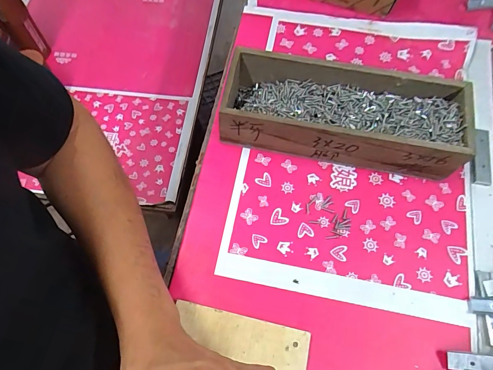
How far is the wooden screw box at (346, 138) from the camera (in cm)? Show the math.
Endpoints: (222, 95), (473, 135)
Real span ≈ 31.3 cm
Span in pixels = √((473 − 222)² + (135 − 95)²) = 254 px
Focal length ≈ 330 px
Depth = focal length × real span ÷ span in pixels = 330 × 31.3 ÷ 254 = 40.7 cm
